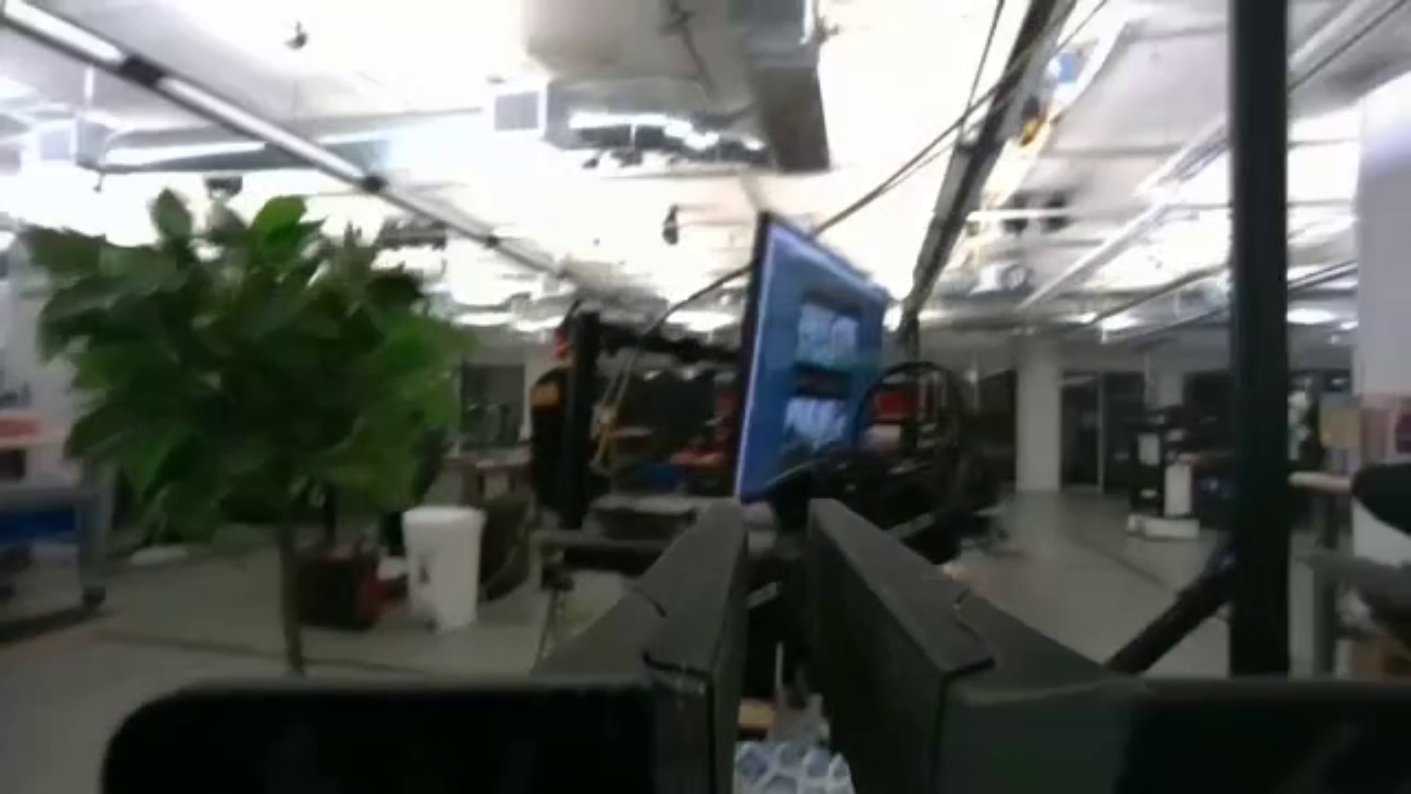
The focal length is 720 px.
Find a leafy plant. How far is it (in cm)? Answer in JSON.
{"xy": [261, 353], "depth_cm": 36.0}
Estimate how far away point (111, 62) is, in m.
3.18
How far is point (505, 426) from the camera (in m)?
5.27
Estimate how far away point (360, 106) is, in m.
4.01
